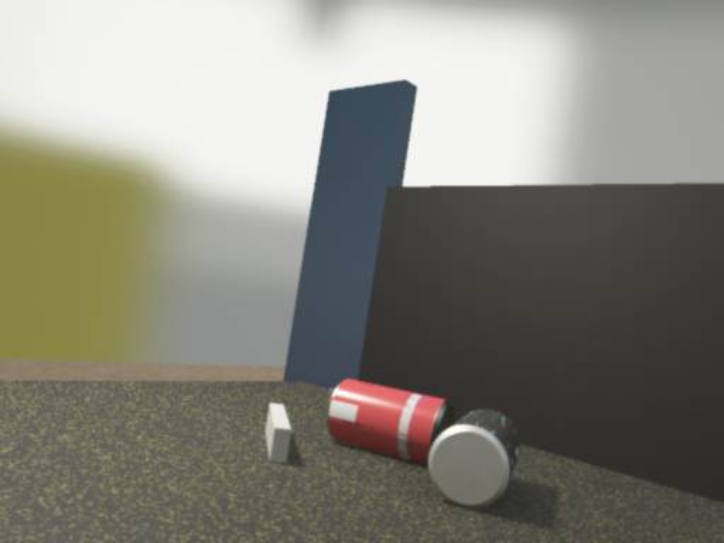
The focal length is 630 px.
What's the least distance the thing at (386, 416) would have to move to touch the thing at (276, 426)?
roughly 4.5 cm
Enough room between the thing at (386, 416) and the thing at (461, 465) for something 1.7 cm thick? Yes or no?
no
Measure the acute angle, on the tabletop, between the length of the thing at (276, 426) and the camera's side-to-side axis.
roughly 79 deg
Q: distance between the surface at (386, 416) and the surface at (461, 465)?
roughly 13.4 cm
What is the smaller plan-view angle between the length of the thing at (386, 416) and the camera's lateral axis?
roughly 25 deg
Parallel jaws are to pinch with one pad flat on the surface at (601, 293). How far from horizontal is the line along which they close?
roughly 0 deg
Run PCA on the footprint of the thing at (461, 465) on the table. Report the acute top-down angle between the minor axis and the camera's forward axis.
roughly 71 deg
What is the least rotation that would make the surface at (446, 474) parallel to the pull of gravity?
roughly 0 deg
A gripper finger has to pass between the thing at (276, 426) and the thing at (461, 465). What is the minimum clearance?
roughly 12.5 cm
